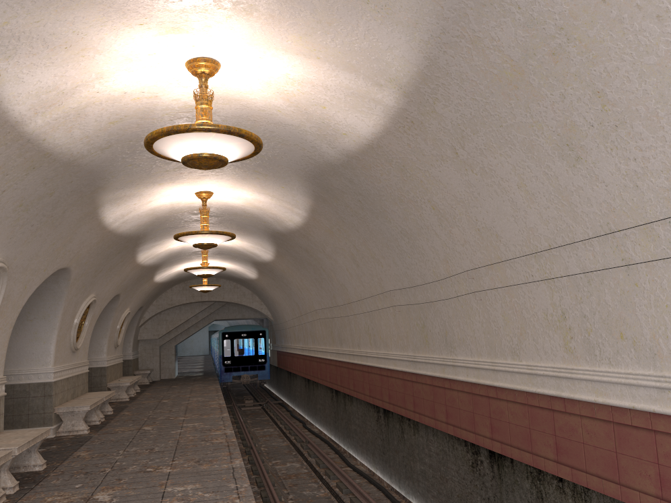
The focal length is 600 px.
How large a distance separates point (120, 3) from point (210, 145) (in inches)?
48.7

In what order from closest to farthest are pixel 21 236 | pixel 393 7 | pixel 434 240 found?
pixel 393 7 → pixel 434 240 → pixel 21 236

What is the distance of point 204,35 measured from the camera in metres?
4.79

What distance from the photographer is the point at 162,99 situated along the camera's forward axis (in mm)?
5915

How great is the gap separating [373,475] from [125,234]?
632 cm

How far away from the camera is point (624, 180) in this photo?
3.76 metres

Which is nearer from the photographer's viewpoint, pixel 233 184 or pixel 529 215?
pixel 529 215

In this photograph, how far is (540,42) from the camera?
11.7ft

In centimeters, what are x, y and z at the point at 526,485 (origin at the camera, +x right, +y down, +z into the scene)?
(185, 227, 577)

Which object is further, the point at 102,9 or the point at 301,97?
the point at 301,97

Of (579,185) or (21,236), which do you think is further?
(21,236)

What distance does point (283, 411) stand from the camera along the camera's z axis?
20.6 metres

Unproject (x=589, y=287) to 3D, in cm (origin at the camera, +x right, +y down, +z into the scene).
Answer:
(190, 27, 447)

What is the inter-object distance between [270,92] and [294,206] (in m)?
3.96

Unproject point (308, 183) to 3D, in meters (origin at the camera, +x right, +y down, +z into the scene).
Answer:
(-0.38, -0.95, 8.30)

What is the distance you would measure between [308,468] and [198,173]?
6.74m

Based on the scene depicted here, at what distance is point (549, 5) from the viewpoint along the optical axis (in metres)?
3.32

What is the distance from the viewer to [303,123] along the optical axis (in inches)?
253

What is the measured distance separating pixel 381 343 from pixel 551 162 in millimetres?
6171

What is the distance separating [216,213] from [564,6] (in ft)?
30.0

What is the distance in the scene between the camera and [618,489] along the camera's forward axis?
432 centimetres

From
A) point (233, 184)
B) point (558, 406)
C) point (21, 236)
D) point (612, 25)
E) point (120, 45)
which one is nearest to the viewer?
point (612, 25)

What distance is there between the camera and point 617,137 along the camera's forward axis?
3.63 meters
